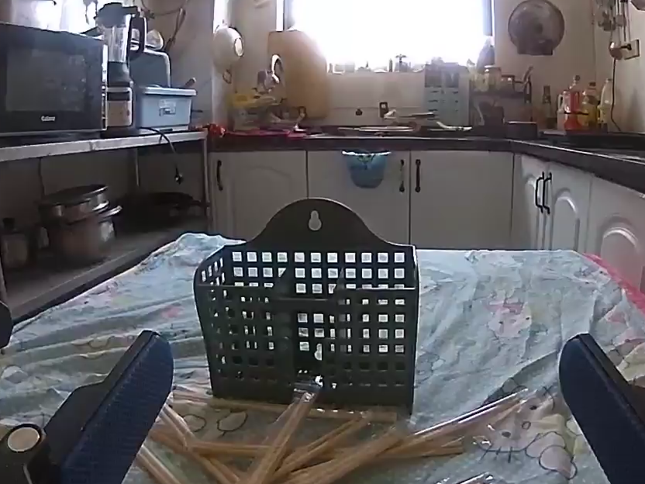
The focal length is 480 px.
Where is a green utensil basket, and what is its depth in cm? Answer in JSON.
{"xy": [308, 316], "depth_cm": 35.6}
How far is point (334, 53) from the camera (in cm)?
241.7
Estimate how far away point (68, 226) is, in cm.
112.0
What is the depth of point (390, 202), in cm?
187.4
